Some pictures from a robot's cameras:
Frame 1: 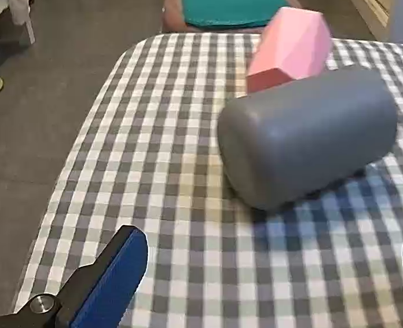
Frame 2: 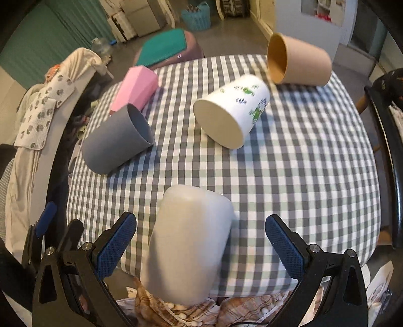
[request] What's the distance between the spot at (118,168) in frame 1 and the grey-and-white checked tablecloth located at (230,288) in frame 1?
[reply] around 4.7 in
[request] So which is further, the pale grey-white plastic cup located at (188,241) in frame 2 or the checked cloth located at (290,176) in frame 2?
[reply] the checked cloth
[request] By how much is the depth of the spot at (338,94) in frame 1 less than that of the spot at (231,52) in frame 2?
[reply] 32.6 in
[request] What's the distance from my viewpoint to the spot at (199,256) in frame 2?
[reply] around 4.1 in
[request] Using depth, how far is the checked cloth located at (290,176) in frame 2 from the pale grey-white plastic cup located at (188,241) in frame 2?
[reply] around 5.3 in
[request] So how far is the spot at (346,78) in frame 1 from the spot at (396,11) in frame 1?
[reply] around 51.1 in
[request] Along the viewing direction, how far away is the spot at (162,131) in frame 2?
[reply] around 9.0 in
